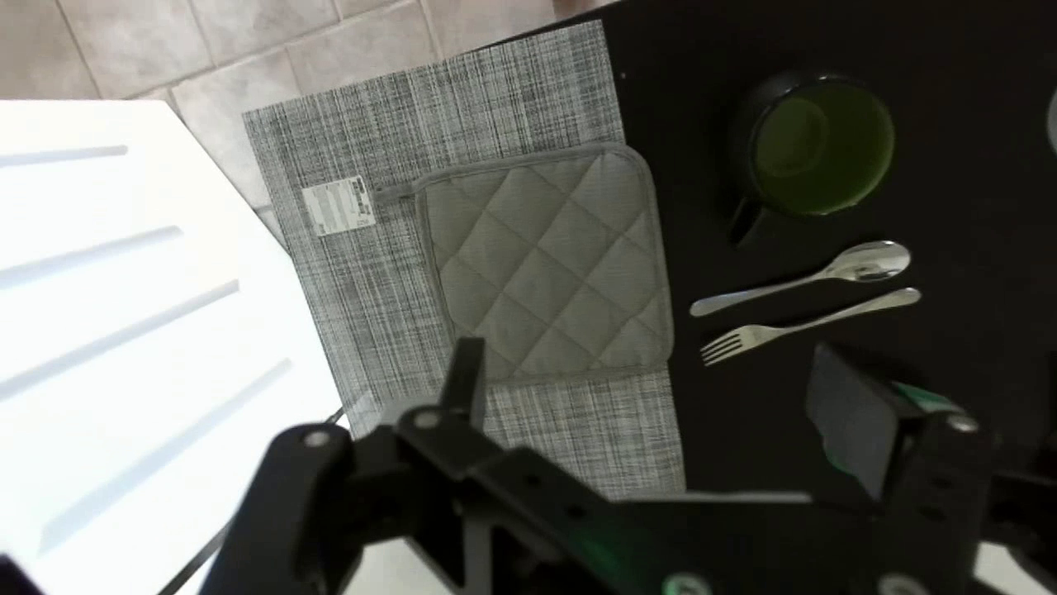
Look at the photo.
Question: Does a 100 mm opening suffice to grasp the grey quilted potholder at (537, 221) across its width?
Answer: No.

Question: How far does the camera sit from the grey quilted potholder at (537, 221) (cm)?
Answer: 52.5 cm.

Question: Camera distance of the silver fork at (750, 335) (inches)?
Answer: 20.8 in.

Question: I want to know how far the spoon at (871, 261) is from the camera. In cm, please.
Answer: 48.3 cm.

